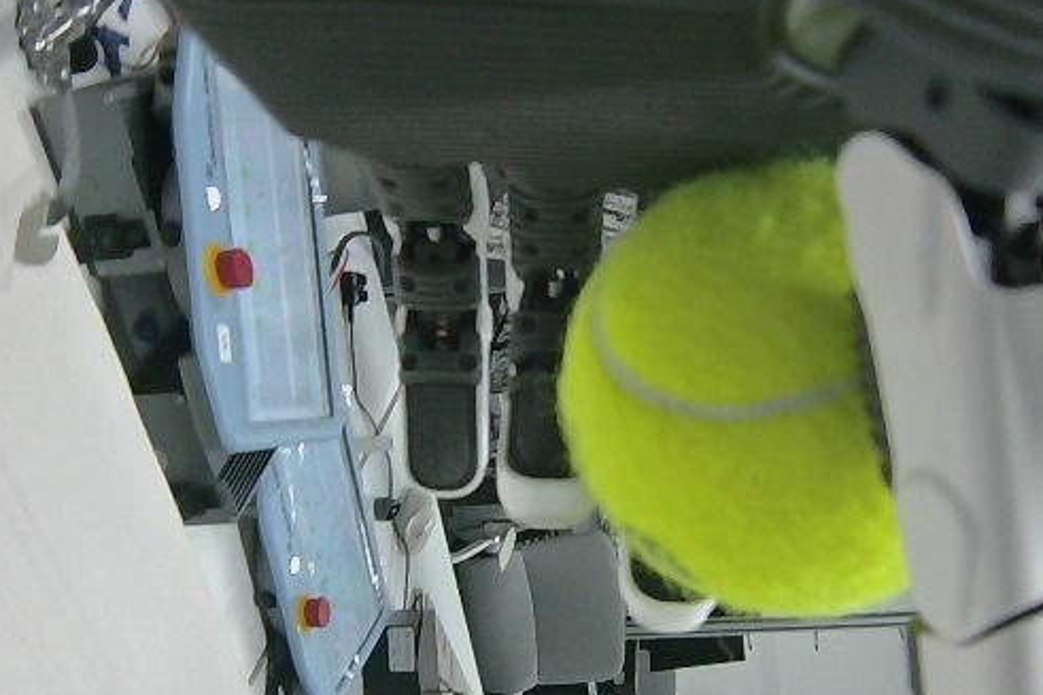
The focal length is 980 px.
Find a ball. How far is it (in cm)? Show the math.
Pixel: (712, 396)
Opposite edges: (677, 187), (754, 610)
Span in pixels = √((754 − 677)² + (610 − 187)²) = 430 px
True span ≈ 4.7 cm
Depth = focal length × true span / span in pixels = 980 × 4.7 / 430 = 10.7 cm
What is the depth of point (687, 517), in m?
0.108
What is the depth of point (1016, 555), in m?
0.077
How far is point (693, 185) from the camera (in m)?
0.103
